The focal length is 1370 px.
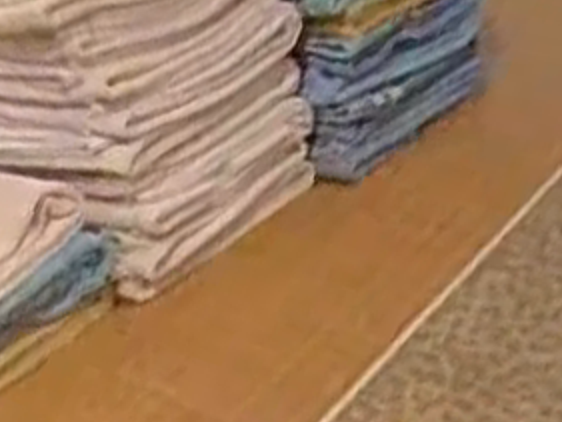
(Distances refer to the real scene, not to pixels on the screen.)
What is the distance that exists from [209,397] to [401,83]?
0.276 m

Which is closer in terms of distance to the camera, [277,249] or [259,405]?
[259,405]

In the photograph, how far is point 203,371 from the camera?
0.720 metres

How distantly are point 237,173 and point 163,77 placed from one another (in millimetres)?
83

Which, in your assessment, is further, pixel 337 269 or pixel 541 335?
pixel 337 269

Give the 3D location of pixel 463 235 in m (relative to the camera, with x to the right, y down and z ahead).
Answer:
(0.116, 0.015, 0.877)

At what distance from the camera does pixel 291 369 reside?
0.733 meters

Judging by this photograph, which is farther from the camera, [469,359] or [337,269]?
[337,269]

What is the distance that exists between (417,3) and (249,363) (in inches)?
10.97

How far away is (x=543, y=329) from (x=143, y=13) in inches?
10.77

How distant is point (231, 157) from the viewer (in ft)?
2.648

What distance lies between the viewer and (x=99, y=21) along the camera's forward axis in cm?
73.3

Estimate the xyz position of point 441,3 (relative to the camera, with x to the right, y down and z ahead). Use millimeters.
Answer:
(105, -137, 898)

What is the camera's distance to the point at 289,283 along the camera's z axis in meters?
0.779

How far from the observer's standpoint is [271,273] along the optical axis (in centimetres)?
78.2

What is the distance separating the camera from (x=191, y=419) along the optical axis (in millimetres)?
692

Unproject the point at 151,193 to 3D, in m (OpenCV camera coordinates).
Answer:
(-0.073, -0.010, 0.769)

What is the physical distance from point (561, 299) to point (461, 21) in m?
0.257

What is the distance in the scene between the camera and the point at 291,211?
828 millimetres

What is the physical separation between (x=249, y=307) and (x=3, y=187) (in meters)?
0.157

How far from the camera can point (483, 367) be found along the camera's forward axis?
701 millimetres
